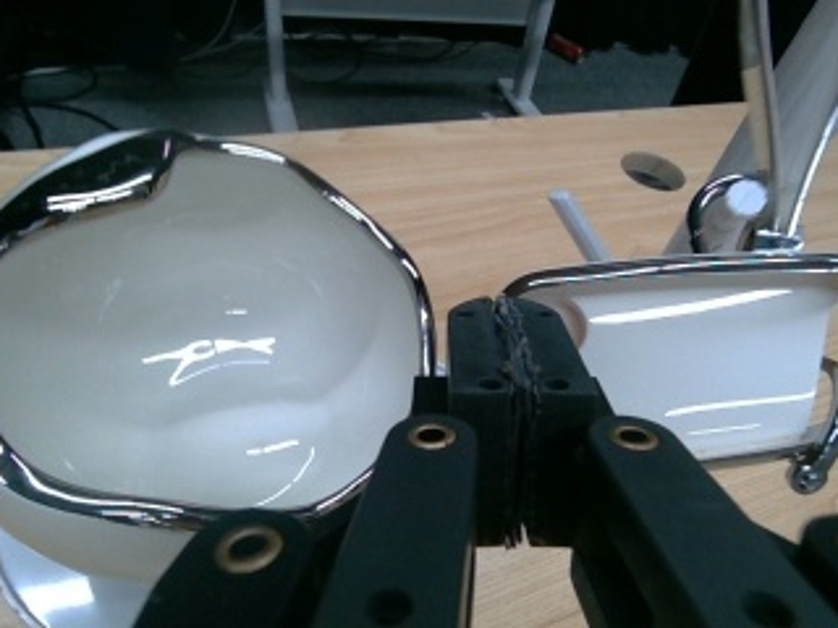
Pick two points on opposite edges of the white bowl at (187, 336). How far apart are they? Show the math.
Actual span ≈ 12.7 cm
Edges: (45, 557), (291, 164)
Span in pixels = √((291 − 45)² + (557 − 164)²) = 464 px
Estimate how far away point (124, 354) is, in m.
0.201
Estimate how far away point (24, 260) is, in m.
0.135
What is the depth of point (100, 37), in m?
1.430
